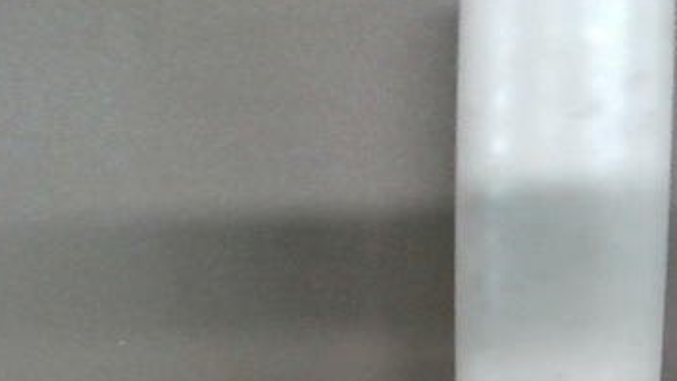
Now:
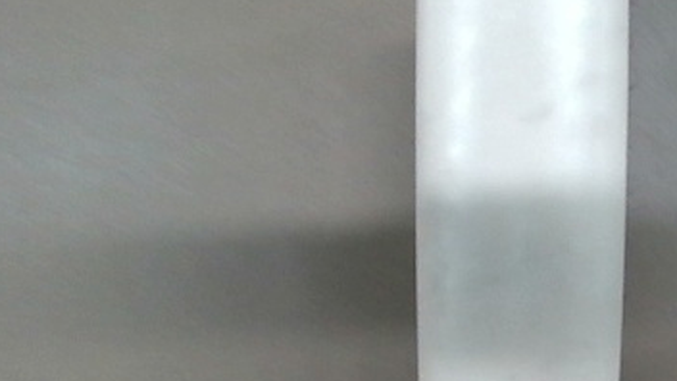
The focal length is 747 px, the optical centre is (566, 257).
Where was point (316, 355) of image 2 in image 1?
[173, 160]
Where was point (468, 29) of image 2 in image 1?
moved
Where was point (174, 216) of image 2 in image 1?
out of view
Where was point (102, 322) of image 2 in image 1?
out of view
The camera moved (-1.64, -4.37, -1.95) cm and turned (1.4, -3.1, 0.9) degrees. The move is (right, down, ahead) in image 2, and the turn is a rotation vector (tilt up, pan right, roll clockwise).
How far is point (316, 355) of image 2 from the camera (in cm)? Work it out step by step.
Match in image 1: (173, 160)
Lens distortion: small
Without the rotation = (173, 160) rotated by (-1.4, 3.1, -0.9) degrees = (223, 186)
Shift in y = 186 − 355 = -169 px
Pixels from centre = 186 − 257 = -71 px
Depth = (focal length × move down − pixels from centre × move ahead) / shift = (747 × (-4.37) − (-71) × (-1.95)) / (-169) = (-3264.39 − 138.45) / (-169) = -3402.84 / (-169) = 20.1 cm
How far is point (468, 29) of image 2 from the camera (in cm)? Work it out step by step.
Match in image 1: it moved, so can't triangulate
Estimated depth ≈ 11.8 cm
